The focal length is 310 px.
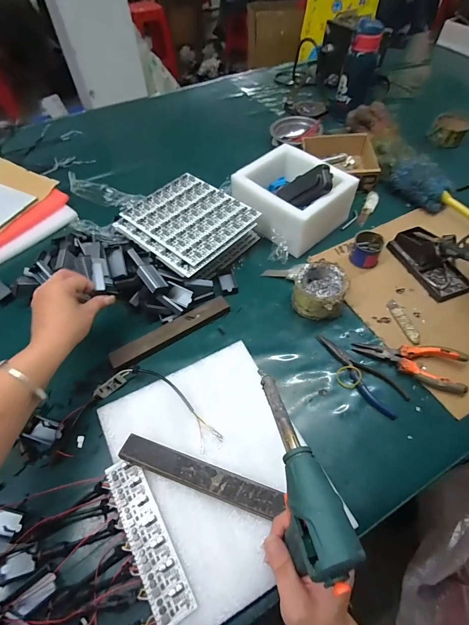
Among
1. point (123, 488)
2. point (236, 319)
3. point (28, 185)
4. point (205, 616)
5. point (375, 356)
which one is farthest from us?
point (28, 185)

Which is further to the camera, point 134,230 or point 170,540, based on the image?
point 134,230

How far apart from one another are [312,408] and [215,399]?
0.139m

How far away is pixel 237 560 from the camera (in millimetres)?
316

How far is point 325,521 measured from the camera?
222 mm

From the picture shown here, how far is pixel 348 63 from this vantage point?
83.0 centimetres

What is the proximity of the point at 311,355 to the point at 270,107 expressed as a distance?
2.719 feet

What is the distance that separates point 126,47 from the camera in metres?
1.939

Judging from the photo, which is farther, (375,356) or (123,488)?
(375,356)

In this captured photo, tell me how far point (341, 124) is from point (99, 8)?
1.764 metres

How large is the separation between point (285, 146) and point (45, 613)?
2.625 ft

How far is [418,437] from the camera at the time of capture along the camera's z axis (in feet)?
1.313

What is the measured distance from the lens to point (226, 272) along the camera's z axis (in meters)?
0.595

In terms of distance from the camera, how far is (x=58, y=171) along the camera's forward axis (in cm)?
79.6

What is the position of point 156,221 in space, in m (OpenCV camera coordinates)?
(-0.143, -0.165, 0.580)

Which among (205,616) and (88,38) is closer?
(205,616)

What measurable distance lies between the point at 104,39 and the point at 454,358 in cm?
243.1

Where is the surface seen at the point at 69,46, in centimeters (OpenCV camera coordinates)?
(-97.5, -157.1, 194.3)

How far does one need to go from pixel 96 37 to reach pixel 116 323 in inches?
85.42

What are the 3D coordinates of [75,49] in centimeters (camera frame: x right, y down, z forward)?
(-92.4, -152.5, 190.3)

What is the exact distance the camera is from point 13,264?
2.015ft

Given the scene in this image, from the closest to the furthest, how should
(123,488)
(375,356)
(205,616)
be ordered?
(205,616), (123,488), (375,356)

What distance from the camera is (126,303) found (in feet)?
1.733
